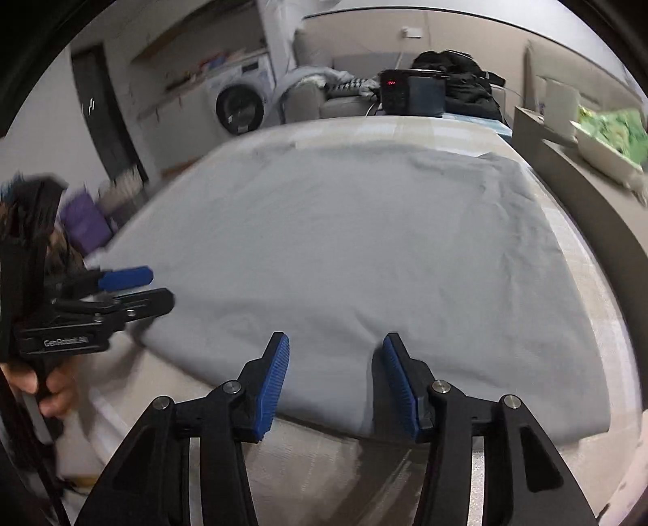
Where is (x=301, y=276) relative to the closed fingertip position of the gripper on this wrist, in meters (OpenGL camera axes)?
(-0.020, 0.038, -0.029)

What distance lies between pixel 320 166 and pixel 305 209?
10.0 cm

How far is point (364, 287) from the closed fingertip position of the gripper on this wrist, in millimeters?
40

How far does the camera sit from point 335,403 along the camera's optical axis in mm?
101

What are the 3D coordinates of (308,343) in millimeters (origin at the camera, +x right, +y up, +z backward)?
(-12, -33, -124)

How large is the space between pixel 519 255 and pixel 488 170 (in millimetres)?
144

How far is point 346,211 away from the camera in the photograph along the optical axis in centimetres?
20.2

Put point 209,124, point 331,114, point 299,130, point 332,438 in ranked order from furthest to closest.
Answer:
point 209,124 > point 331,114 > point 299,130 > point 332,438

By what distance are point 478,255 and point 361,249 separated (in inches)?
3.25

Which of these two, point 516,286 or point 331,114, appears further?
point 331,114

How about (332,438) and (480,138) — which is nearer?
(332,438)

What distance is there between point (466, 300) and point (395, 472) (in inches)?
3.85

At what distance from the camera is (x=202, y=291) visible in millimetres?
161

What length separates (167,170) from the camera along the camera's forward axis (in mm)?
2440

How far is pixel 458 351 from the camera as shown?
0.11 m

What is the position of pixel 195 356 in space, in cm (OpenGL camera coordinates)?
(-8.1, -4.6, -12.5)

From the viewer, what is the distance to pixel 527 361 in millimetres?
93

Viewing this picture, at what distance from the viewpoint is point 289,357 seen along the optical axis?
4.74 inches

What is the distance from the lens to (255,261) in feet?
0.58

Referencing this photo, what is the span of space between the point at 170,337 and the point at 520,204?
0.31 metres

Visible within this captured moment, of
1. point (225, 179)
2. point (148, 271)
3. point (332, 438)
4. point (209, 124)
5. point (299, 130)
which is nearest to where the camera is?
point (332, 438)

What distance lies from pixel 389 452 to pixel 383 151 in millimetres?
319

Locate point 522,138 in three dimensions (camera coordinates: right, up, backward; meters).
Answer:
(0.537, 0.397, -0.451)

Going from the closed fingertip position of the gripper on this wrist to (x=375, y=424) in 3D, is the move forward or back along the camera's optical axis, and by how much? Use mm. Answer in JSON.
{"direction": "back", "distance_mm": 37}

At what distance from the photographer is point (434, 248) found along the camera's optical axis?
0.16 metres

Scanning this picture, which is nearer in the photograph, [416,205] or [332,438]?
[332,438]

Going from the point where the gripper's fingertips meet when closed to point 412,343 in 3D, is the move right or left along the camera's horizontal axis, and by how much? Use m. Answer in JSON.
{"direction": "right", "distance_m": 0.039}
